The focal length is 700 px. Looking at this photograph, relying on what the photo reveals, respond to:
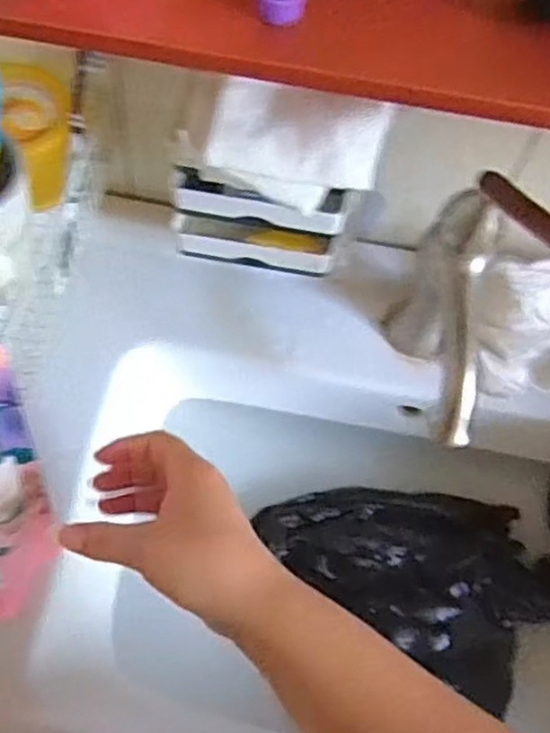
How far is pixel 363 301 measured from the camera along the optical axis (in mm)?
608

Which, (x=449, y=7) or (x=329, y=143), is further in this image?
(x=329, y=143)

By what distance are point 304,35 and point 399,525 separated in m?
0.392

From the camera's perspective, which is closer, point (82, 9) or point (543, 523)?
point (82, 9)

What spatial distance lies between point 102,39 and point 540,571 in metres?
0.520

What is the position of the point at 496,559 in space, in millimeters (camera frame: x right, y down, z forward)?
(183, 160, 594)

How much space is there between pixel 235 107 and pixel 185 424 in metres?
0.417

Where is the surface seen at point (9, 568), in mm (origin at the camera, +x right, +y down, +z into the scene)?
(-175, 133, 455)

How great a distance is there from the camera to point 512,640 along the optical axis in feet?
1.865

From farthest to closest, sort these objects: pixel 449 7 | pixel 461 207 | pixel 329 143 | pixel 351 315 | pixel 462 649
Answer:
pixel 351 315 > pixel 462 649 > pixel 461 207 > pixel 329 143 > pixel 449 7

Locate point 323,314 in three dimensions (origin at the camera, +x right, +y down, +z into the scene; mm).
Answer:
(42, -45, 605)

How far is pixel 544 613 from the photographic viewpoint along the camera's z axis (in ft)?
1.902

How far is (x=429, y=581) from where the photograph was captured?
0.576 m

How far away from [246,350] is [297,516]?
0.146 meters

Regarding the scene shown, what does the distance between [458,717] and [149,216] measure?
42.3 centimetres

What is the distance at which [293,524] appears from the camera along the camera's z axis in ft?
1.909

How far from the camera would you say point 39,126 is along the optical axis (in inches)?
19.04

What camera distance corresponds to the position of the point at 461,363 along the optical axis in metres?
0.456

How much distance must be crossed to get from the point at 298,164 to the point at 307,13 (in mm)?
86

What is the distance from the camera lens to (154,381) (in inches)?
22.61

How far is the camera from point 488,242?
474 mm

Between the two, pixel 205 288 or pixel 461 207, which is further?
pixel 205 288

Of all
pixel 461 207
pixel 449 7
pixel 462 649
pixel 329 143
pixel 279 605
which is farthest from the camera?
pixel 462 649
